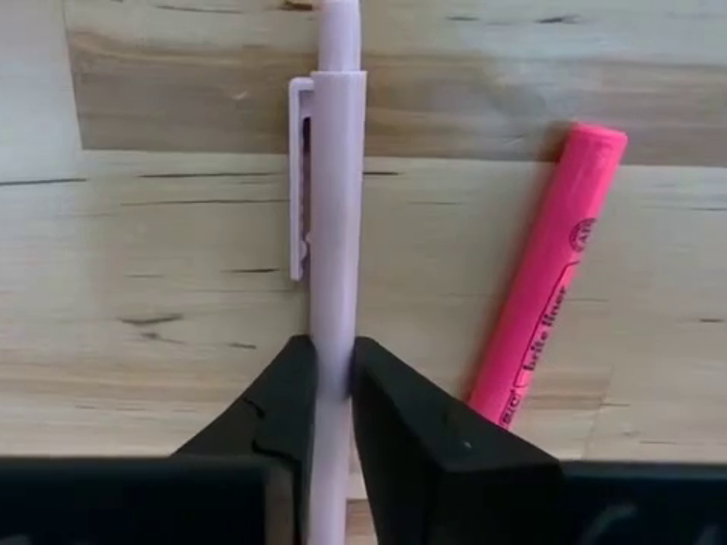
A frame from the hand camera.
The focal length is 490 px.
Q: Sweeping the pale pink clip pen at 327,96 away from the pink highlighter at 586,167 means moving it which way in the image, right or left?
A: left
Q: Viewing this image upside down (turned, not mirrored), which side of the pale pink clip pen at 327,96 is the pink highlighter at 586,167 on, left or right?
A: left
